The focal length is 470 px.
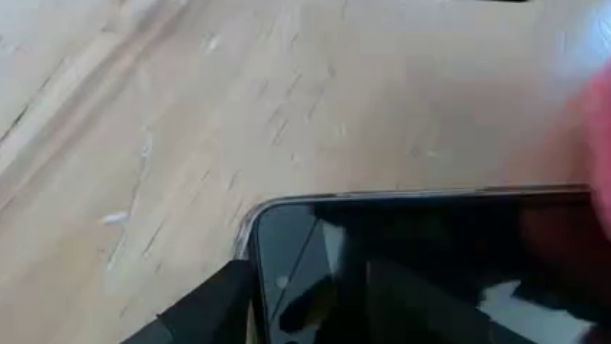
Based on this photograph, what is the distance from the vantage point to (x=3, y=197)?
112 millimetres

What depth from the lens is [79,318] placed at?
0.344 ft

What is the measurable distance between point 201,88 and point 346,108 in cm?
4.3

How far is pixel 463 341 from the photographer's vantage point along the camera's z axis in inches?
2.56

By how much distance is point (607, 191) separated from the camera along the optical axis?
12.0 centimetres

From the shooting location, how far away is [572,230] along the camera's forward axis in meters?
0.13

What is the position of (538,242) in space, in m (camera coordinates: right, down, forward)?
(0.060, 0.019, 0.127)

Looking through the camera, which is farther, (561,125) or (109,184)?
(561,125)

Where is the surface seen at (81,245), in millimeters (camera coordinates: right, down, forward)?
(-58, 19, 112)

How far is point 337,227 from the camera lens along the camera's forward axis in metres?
0.12

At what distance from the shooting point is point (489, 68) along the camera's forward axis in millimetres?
158

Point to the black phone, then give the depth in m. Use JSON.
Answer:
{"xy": [439, 234], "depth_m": 0.122}

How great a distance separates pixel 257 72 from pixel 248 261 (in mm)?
62

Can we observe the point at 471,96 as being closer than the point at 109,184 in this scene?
No

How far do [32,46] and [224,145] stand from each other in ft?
0.21

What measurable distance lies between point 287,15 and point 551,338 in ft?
0.39

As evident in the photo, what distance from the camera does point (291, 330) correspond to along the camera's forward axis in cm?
10.7
